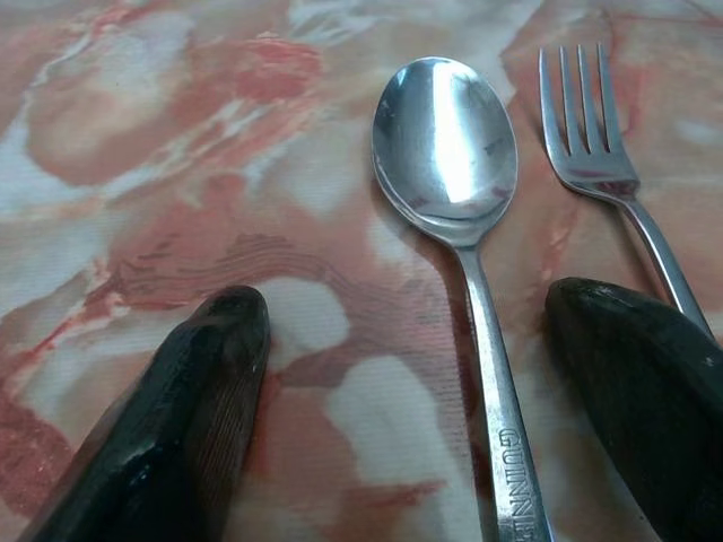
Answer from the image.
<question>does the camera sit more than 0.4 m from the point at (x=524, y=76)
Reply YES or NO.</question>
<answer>NO.</answer>
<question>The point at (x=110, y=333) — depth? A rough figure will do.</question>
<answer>0.11 m.</answer>
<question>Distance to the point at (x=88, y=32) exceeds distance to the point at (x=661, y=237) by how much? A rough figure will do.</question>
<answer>0.08 m.</answer>
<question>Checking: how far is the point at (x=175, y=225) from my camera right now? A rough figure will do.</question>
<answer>0.13 m.</answer>
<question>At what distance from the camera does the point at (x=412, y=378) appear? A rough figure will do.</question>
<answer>0.10 m.</answer>
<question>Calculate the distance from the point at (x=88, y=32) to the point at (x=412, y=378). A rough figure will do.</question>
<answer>0.20 m.</answer>
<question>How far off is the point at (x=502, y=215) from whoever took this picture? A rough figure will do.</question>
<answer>0.12 m.</answer>
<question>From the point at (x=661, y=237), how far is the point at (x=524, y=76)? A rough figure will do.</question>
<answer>0.08 m.</answer>
